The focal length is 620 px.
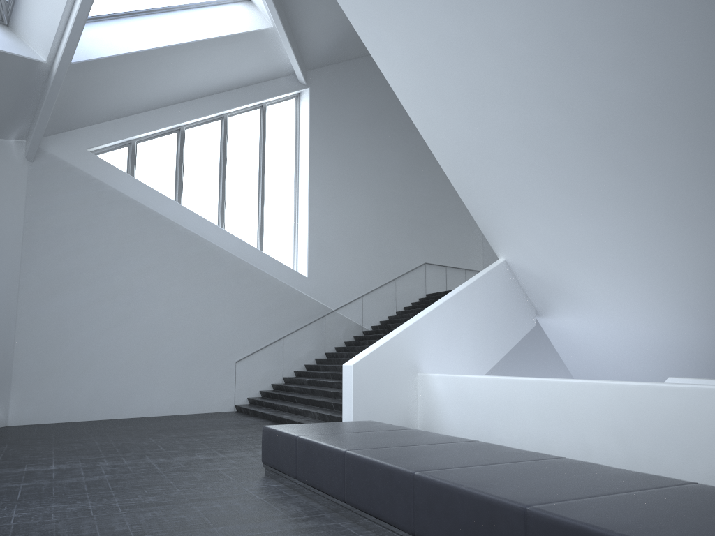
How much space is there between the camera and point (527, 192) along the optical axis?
11.7 metres

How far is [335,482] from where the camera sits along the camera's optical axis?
18.1 feet

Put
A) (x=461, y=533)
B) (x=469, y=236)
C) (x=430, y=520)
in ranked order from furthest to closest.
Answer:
(x=469, y=236) > (x=430, y=520) > (x=461, y=533)

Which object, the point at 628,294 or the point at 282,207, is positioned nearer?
the point at 628,294

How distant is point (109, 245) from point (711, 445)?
12.5 m

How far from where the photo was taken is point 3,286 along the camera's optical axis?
12465 millimetres

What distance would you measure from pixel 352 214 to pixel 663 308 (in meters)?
10.3

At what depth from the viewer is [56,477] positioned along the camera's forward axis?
7.20 m

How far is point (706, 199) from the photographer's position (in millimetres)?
8531

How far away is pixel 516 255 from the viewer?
46.5 ft

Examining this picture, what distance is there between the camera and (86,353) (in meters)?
13.7

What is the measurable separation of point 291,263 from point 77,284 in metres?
6.42

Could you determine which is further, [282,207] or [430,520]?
[282,207]

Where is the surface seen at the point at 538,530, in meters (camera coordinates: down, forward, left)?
(1.38, 3.26, -0.95)

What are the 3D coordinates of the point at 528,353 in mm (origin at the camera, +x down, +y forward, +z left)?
(2960, 21426, -5907)

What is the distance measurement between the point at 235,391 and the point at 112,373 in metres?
3.27

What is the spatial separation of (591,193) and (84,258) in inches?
422

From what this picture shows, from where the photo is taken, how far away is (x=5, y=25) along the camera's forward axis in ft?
38.6

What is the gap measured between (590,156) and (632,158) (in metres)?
0.74

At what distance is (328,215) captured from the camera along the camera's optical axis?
18.9 metres

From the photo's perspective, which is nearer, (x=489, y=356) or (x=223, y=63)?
(x=489, y=356)

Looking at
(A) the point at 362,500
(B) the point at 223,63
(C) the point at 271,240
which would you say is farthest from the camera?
(C) the point at 271,240

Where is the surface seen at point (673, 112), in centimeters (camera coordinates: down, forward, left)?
(-195, 772, -394)
